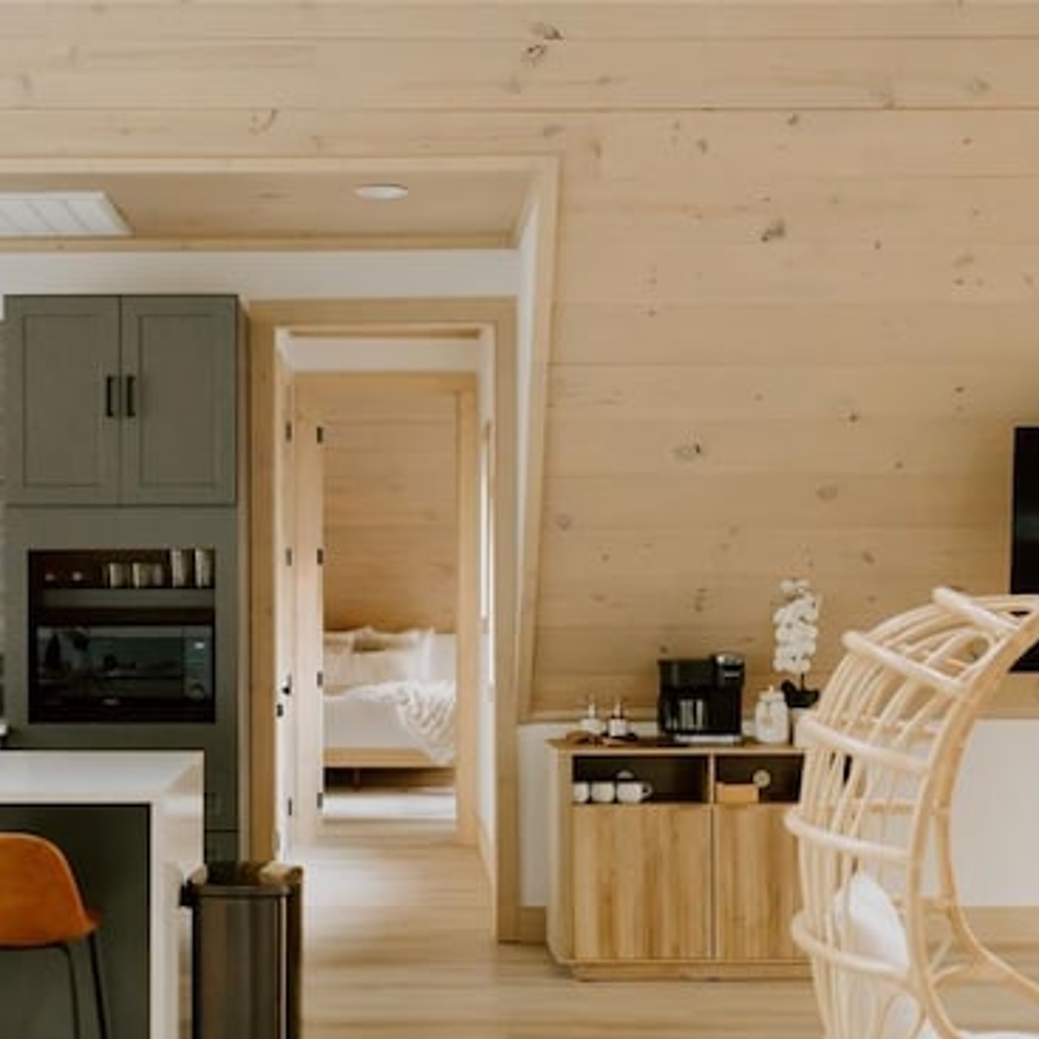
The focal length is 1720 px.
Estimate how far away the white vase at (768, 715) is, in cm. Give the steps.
Endpoints: (770, 685), (770, 745)
Physical span ≈ 20.7 cm
Apparent span = 745 - 685 = 60 px
Distance = focal length × physical span / apparent span = 1720 × 20.7 / 60 = 593.4 cm
